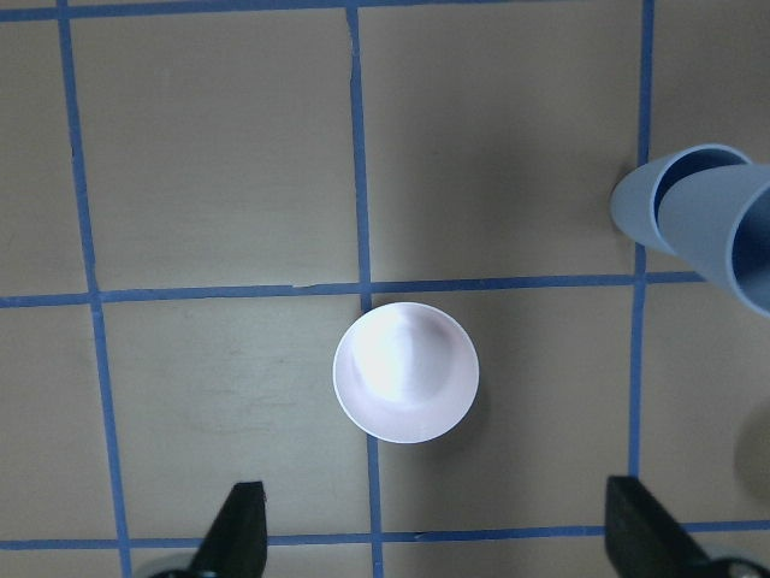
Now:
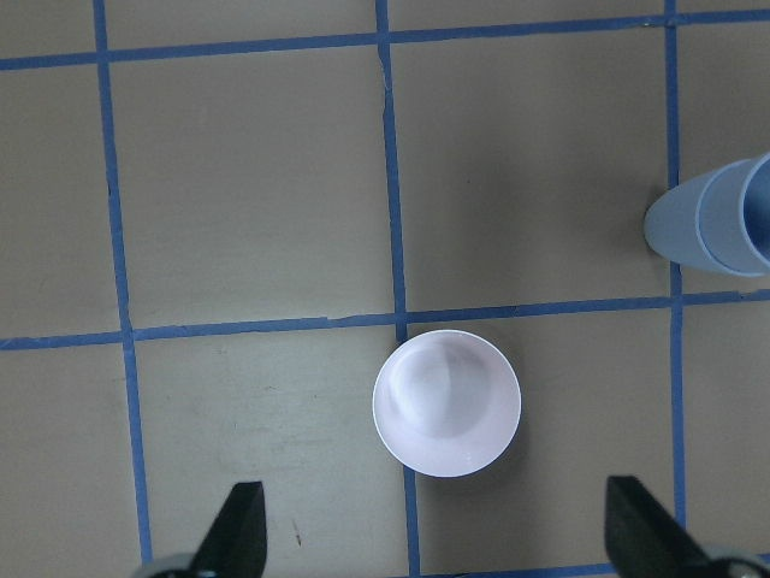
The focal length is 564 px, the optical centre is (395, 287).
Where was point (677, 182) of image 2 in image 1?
[647, 160]
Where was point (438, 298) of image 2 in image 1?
[403, 269]
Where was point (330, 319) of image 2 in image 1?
[295, 287]
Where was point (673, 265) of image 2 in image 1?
[636, 244]
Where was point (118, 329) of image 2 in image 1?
[85, 290]
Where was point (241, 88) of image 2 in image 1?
[205, 49]
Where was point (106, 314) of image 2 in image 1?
[73, 276]
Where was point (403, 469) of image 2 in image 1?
[365, 433]
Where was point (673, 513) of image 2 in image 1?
hidden
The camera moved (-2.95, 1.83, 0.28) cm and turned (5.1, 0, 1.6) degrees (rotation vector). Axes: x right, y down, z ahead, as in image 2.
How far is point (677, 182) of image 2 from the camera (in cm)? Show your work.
In image 1: (647, 160)
Lens distortion: small
With the camera's turn undone = (647, 160) rotated by (-5.1, 0, -1.6) degrees = (640, 205)
Parallax in x = 640 − 677 = -37 px
Pixels from centre = 640 − 395 = 245 px
Depth = (focal length × move right − pixels from centre × move ahead) / parallax = (564 × (-2.95) − 245 × 0.28) / (-37) = (-1663.8 − 68.6) / (-37) = -1732.4 / (-37) = 46.8 cm
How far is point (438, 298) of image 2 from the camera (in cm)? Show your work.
In image 1: (403, 269)
Lens distortion: small
With the camera's turn undone = (403, 269) rotated by (-5.1, 0, -1.6) degrees = (403, 319)
Parallax in x = 403 − 438 = -35 px
Pixels from centre = 403 − 395 = 8 px
Depth = (focal length × move right − pixels from centre × move ahead) / parallax = (564 × (-2.95) − 8 × 0.28) / (-35) = (-1663.8 − 2.24) / (-35) = -1666.04 / (-35) = 47.6 cm
